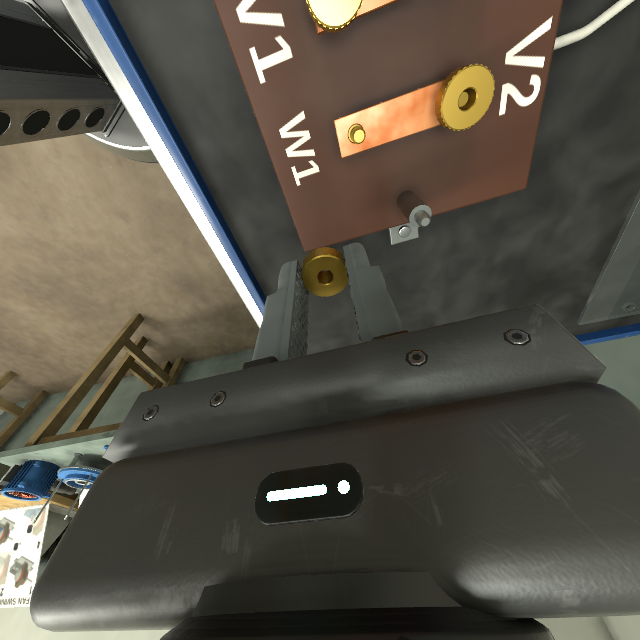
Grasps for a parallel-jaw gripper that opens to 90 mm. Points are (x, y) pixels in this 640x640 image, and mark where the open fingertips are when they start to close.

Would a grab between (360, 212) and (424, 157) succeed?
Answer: No

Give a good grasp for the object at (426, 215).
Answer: [[384, 185], [434, 222]]

